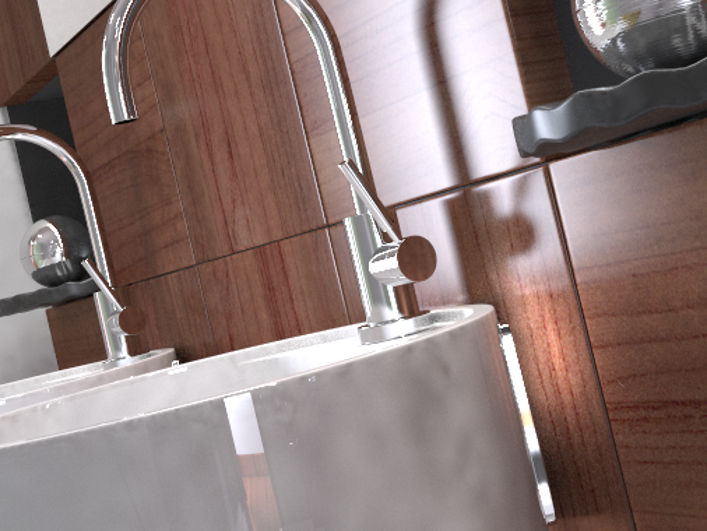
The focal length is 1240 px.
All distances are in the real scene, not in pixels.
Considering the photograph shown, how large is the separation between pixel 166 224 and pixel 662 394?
2.55 ft

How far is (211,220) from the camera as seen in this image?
1.31 m

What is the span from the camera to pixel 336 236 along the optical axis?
3.57 feet

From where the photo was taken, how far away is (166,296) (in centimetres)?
147

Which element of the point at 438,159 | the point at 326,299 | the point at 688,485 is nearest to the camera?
the point at 688,485

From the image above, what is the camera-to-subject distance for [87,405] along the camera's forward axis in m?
1.02

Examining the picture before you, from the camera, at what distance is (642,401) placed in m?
0.79

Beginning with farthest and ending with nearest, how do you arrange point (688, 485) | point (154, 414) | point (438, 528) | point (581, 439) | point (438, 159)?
point (438, 159) → point (581, 439) → point (688, 485) → point (438, 528) → point (154, 414)

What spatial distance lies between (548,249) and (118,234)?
85 centimetres

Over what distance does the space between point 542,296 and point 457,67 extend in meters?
0.18

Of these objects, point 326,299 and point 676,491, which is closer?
point 676,491

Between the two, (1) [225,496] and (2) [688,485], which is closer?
(1) [225,496]

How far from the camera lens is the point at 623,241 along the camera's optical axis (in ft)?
2.53

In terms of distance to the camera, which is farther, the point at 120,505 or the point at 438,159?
the point at 438,159

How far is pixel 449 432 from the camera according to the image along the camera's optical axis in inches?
28.4

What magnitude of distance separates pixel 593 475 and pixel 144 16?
0.77 metres

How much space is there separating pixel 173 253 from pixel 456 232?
0.57m

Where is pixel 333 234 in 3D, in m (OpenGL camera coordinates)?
(-0.02, 0.03, -1.09)

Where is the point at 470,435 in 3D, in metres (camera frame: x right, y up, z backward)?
(0.07, -0.10, -0.74)

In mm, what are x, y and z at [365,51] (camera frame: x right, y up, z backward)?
(10, 172, -984)

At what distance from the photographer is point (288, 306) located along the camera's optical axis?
47.2 inches

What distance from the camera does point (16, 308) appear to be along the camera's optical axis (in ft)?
5.55

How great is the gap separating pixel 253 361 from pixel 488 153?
0.30 meters
